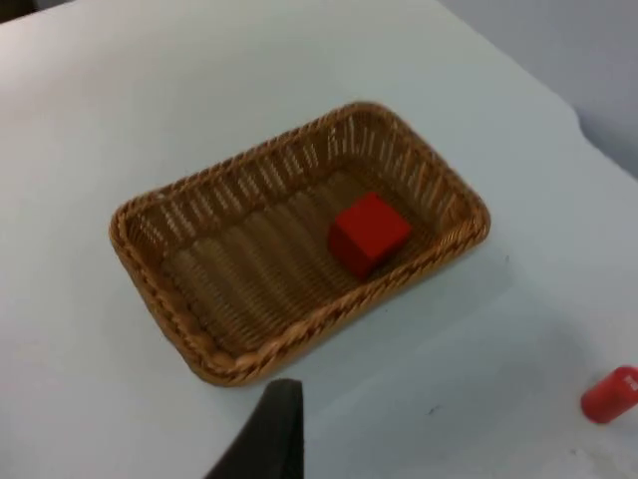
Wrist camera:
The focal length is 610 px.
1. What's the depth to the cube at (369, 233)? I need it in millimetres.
513 millimetres
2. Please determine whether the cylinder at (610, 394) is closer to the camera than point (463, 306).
yes
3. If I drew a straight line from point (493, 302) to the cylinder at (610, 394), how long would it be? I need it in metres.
0.128 metres
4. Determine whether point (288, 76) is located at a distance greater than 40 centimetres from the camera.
yes
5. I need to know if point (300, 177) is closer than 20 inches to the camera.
no
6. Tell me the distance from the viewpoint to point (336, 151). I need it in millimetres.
610 millimetres
